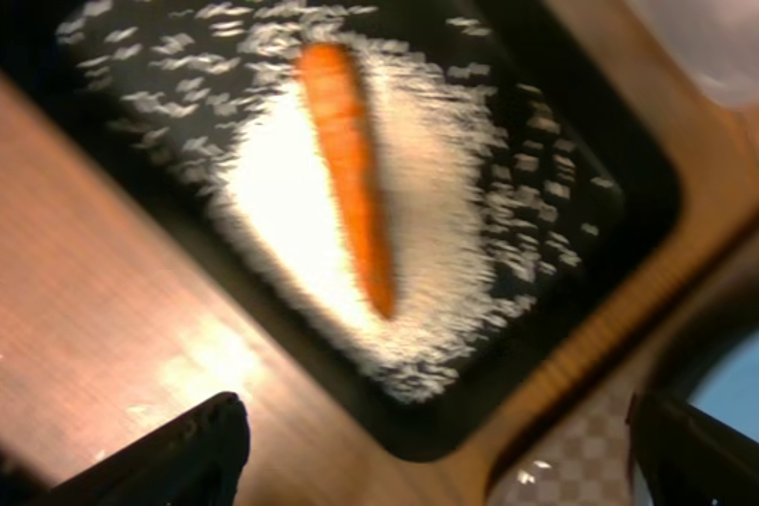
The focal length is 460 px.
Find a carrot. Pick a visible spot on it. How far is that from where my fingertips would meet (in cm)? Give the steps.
Where the fingertips would meet: pixel (432, 415), depth ≈ 9.5 cm
Carrot: pixel (331, 85), depth ≈ 19.8 cm
Ahead = object depth − fingertip depth = 19.8 − 9.5 = 10.3 cm
Right of the fingertips ≈ -4.5 cm
Down from the fingertips ≈ -10.7 cm
Distance = √(ahead² + right² + down²) = √(10.3² + (-4.5)² + (-10.7)²) = 15.5 cm
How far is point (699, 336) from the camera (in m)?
0.265
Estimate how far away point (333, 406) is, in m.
0.237
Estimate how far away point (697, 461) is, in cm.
6.8
